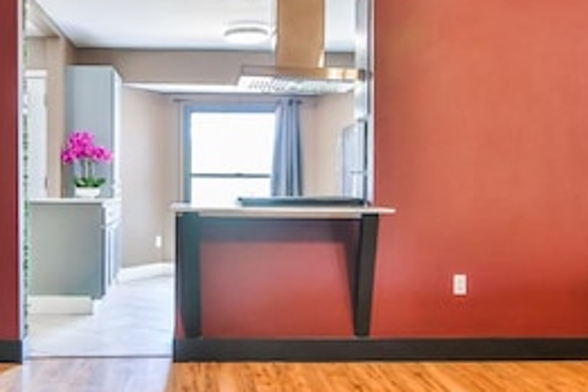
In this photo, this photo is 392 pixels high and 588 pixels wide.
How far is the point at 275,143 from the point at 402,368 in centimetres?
473

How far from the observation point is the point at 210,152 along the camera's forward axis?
26.8 ft

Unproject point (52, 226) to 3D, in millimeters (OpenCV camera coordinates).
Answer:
(-1880, 235, 5084)

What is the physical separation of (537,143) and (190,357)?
7.67 ft

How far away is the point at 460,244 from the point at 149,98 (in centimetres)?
472

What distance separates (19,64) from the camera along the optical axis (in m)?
3.63

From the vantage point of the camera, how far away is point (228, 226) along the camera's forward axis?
3930 millimetres

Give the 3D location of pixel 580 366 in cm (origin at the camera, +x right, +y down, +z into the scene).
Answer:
(158, 95, 400)

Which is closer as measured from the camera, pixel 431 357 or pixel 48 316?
pixel 431 357

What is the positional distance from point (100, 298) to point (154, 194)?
2698 mm

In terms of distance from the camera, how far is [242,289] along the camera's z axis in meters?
3.93

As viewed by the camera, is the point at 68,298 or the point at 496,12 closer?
the point at 496,12

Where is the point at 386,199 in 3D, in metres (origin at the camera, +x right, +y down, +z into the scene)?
(0.51, 0.02, 3.96)

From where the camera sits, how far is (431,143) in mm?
3994

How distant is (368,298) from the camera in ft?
12.8

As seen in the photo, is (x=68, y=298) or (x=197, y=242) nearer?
(x=197, y=242)

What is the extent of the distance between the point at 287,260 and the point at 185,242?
0.61 meters

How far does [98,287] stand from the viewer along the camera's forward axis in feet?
16.8

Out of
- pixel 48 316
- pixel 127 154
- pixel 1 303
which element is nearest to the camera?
pixel 1 303

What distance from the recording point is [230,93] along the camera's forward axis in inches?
316

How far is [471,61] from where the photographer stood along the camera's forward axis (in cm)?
402

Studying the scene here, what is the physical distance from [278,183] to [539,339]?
14.8 feet

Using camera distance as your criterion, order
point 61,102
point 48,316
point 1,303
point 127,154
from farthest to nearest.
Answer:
point 127,154 > point 61,102 > point 48,316 > point 1,303
